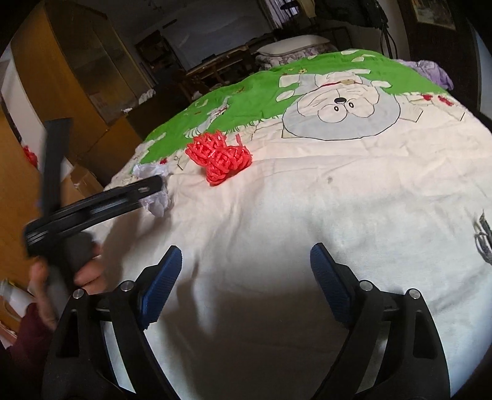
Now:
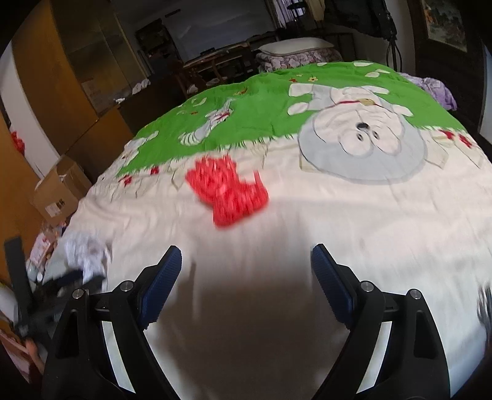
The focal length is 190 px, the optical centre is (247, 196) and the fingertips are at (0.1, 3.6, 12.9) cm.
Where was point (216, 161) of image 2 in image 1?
[209, 135]
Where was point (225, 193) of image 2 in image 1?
[215, 154]
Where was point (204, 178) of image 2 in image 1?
[199, 147]
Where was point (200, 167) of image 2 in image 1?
[196, 141]
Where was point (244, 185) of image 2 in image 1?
[230, 148]
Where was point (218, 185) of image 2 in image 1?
[210, 150]
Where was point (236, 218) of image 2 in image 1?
[223, 172]
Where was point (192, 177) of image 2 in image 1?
[190, 148]
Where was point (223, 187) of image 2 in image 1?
[213, 151]
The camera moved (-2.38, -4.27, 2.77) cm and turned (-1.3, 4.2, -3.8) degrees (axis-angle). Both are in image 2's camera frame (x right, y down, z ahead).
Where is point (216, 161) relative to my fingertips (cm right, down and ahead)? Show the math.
Same point in image 1: (209, 135)
Lens distortion: too large to triangulate
Estimated depth ~ 16.2 cm
Right of the camera = (x - centre x) * depth / focal length = (216 - 247) * 16.2 / 190 = -2.6 cm
Down from the camera = (y - centre y) * depth / focal length = (161 - 196) * 16.2 / 190 = -3.0 cm
From the fingertips = (right, down, depth) - fingertips = (-2.6, -3.0, 16.2) - (0.1, 3.6, 12.9) = (-2.7, -6.6, 3.3) cm
If I closed now, would that point be between the fingertips? no
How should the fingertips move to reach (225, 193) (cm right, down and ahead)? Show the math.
Same point in image 1: (215, 154)
Lens distortion: small
With the camera's turn undone = (215, 154) rotated by (1.3, -4.2, 3.8) degrees = (203, 146)
Disparity in y = 146 - 193 = -47 px
Pixels from centre = 146 - 196 = -50 px
Depth = (focal length * move down - pixels from centre * move ahead) / disparity = (190 * (-4.27) - (-50) * 2.77) / (-47) = (-811.3 - (-138.5)) / (-47) = -672.8 / (-47) = 14.3 cm
Right of the camera = (x - centre x) * depth / focal length = (225 - 247) * 14.3 / 190 = -1.7 cm
Down from the camera = (y - centre y) * depth / focal length = (193 - 196) * 14.3 / 190 = -0.2 cm
From the fingertips = (right, down, depth) - fingertips = (-1.7, -0.2, 14.3) - (0.1, 3.6, 12.9) = (-1.8, -3.8, 1.4) cm
If I closed now, would that point be between the fingertips? no
